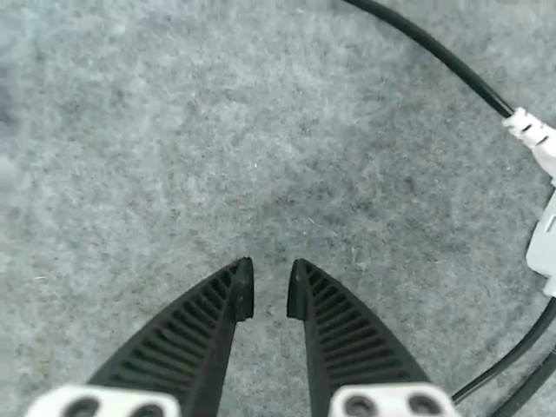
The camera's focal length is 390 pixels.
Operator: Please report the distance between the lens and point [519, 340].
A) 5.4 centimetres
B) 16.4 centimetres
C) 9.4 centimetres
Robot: B) 16.4 centimetres
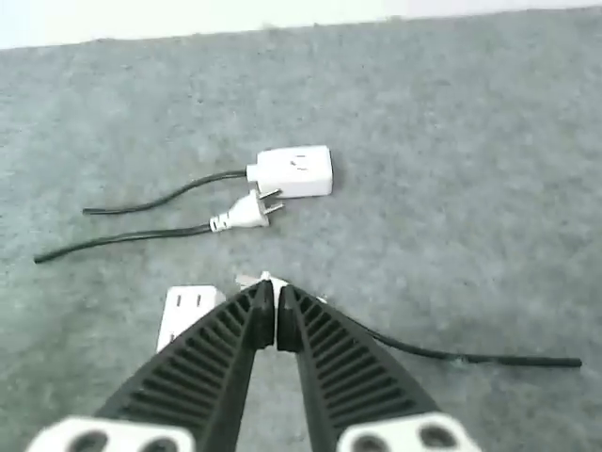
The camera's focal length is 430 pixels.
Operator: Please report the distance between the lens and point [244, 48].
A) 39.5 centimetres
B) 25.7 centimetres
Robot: A) 39.5 centimetres
